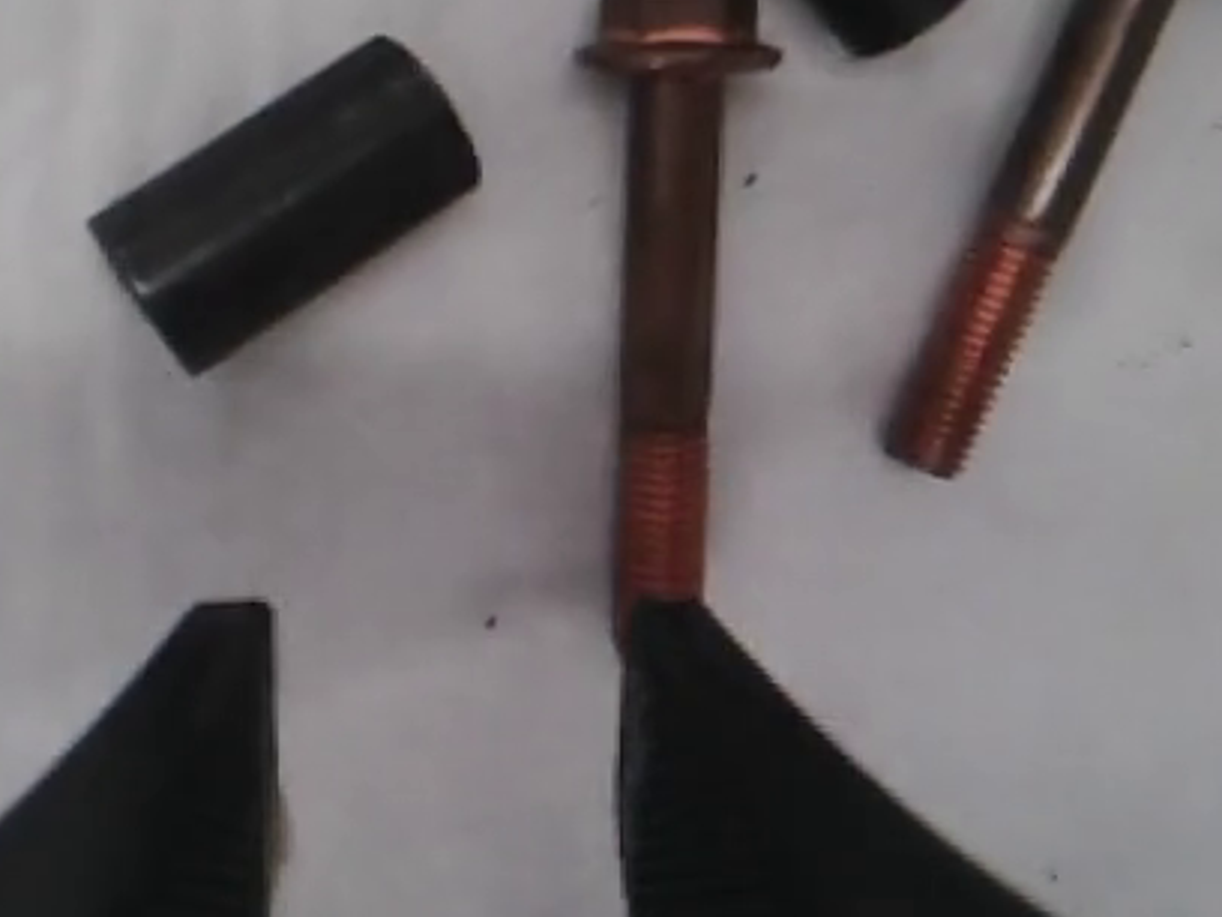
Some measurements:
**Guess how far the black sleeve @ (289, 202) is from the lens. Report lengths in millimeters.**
Depth: 136 millimeters.

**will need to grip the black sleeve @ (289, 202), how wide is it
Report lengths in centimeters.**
Looks like 1.7 centimeters.

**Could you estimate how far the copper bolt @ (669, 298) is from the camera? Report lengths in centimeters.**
Roughly 15.4 centimeters from the viewpoint.

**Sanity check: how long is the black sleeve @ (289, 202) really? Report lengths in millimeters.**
around 35 millimeters

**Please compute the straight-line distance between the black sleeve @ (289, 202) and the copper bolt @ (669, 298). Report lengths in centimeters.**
Around 4.3 centimeters.

